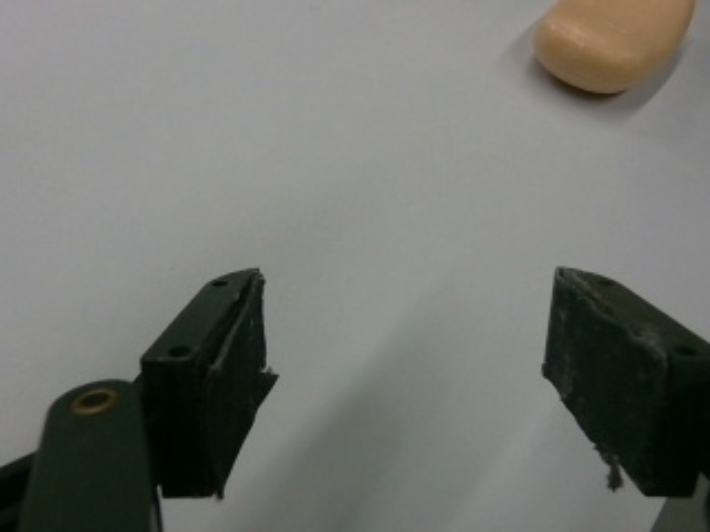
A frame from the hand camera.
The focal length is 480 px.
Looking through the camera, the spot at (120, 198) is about 18.8cm away.
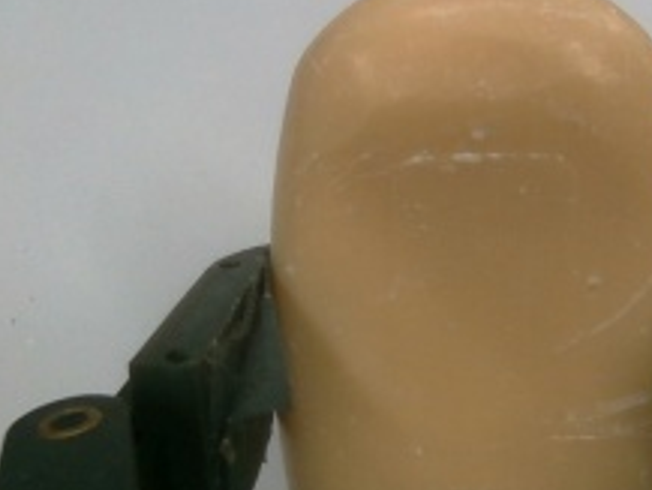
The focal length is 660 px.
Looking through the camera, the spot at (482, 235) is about 7.9cm away.
